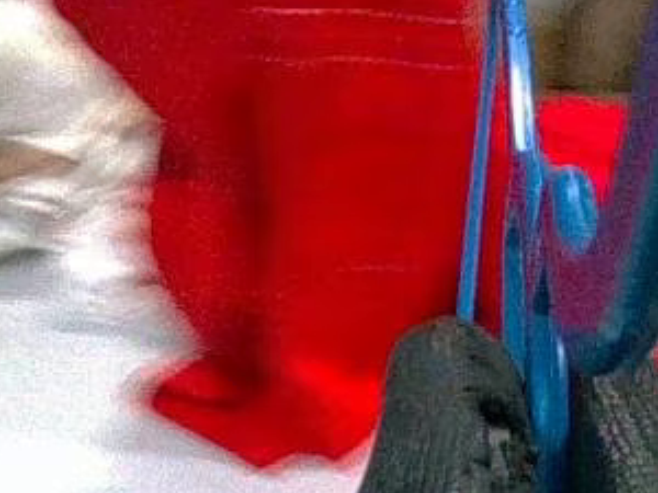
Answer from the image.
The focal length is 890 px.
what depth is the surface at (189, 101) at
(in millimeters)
291

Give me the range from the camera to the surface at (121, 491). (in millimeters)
317

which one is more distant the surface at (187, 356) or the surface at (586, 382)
surface at (187, 356)

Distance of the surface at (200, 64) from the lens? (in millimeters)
279

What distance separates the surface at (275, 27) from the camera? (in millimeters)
264

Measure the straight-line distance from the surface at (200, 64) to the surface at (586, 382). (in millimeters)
224

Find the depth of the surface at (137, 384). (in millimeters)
376

